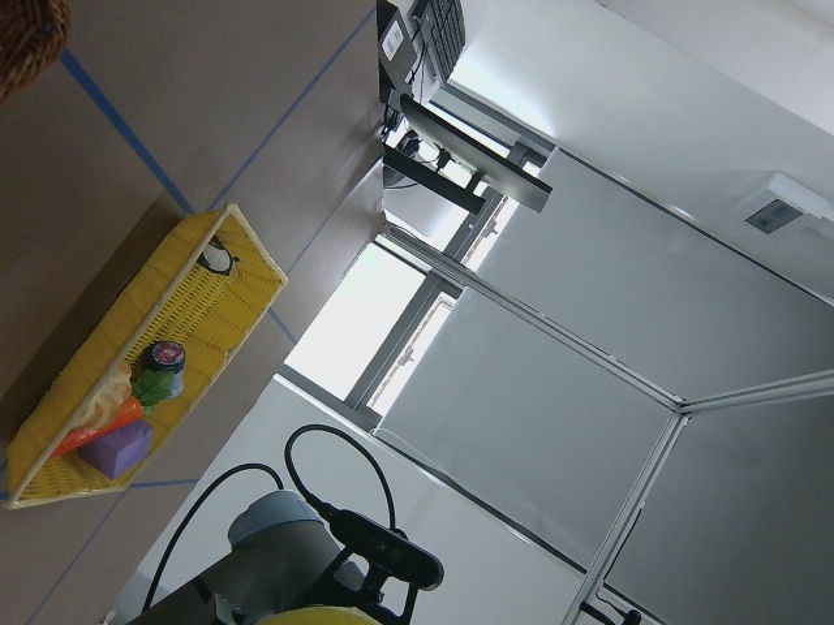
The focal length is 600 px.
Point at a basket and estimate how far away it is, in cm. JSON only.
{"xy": [196, 306], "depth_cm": 87.5}
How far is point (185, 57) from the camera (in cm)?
56.7
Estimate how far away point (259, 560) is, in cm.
48.6
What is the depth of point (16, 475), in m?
0.619
